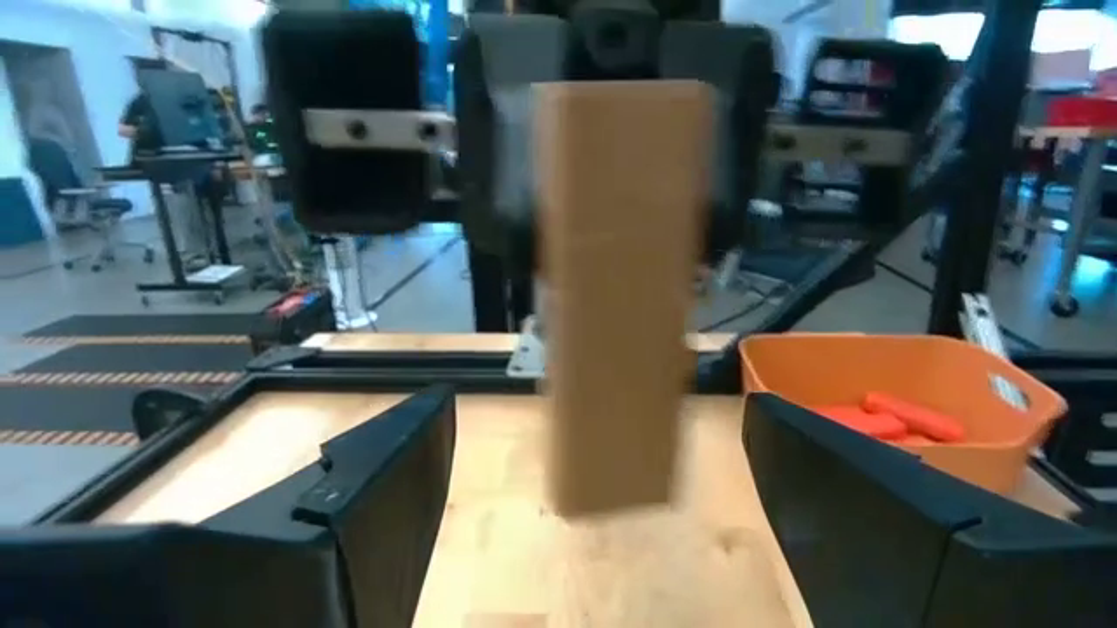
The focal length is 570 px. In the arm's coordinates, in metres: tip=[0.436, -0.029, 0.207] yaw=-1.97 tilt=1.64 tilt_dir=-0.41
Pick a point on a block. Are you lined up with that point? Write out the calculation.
Block: pixel (623, 288)
Where the gripper would land if it went straight down: below the picture
Error right in the picture ≈ 0.002 m
Error up in the picture ≈ -0.005 m, ignoring height (the point only appears above the landing spot because of the viewpoint)
Picture right, in the arm's axes = (cos(yaw), sin(yaw)) = (cos(-1.97), sin(-1.97)) = (-0.389, -0.921)
Picture up, in the arm's axes = (-sin(yaw), cos(yaw)) = (0.921, -0.389)
Move = error right * picture right + error up * picture up = 0.002 * (-0.389, -0.921) + (-0.005) * (0.921, -0.389) = (-0.005, 0.000) m
Goal = tip + move = (0.436, -0.029) + (-0.005, 0.000) = (0.431, -0.029) m
Length of the move = sqrt((-0.005)^2 + 0.000^2) = 0.005 m
Lined up (within 0.02 m)? 0.005 < 0.02, so yes
